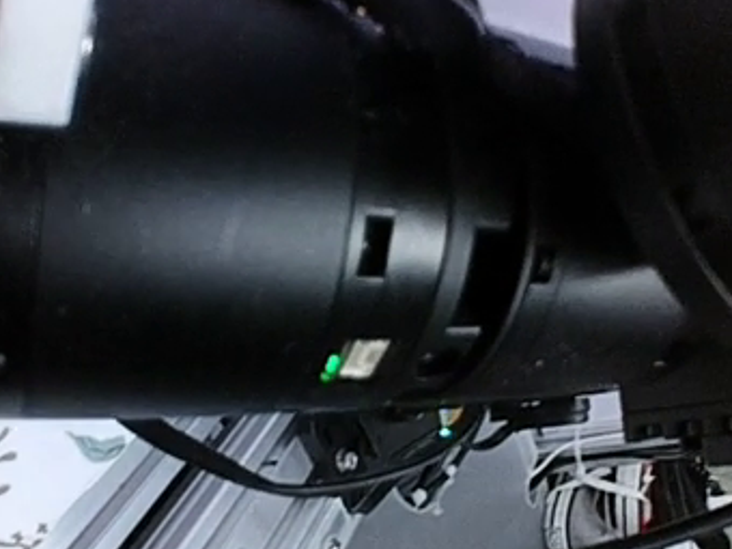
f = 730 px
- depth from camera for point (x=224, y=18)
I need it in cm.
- 6.3 centimeters
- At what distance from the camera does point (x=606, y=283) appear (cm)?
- 8.6 centimeters
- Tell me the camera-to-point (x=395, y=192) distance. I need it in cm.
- 6.9 centimeters
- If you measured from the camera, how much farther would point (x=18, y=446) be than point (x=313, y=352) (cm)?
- 14.9 centimeters
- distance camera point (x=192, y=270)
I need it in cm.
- 6.2 centimeters
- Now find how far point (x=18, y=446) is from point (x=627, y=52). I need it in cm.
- 22.6 centimeters
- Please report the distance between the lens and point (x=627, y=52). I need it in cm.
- 6.2 centimeters
